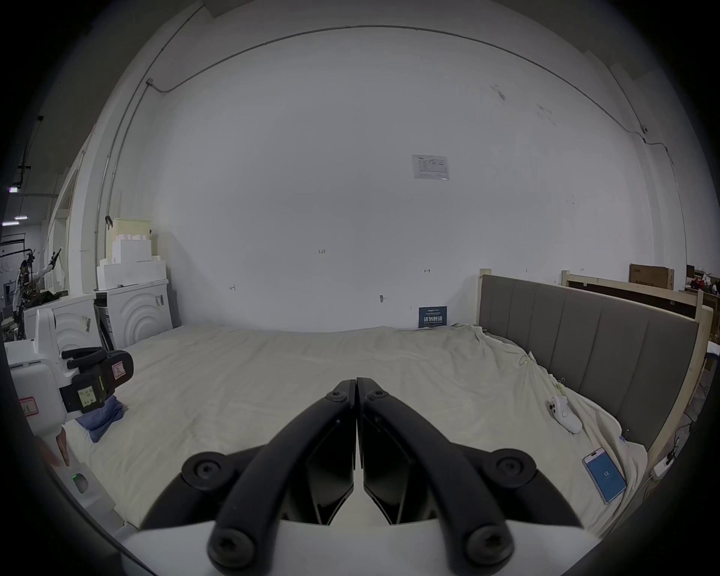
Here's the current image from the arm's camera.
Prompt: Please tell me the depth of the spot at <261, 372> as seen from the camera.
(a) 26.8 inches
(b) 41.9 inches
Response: (a) 26.8 inches

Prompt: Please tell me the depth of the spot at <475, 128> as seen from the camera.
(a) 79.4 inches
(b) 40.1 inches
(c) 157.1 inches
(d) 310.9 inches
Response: (b) 40.1 inches

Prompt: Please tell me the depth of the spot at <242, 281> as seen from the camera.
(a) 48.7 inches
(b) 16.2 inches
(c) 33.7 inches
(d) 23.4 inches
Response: (a) 48.7 inches

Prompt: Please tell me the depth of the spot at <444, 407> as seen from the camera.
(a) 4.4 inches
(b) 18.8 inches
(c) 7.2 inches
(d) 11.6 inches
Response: (b) 18.8 inches

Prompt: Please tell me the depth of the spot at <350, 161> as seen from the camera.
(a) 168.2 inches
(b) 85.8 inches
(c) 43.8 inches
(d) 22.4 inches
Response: (c) 43.8 inches

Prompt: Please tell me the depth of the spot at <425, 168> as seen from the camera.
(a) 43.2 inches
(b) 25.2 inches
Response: (a) 43.2 inches

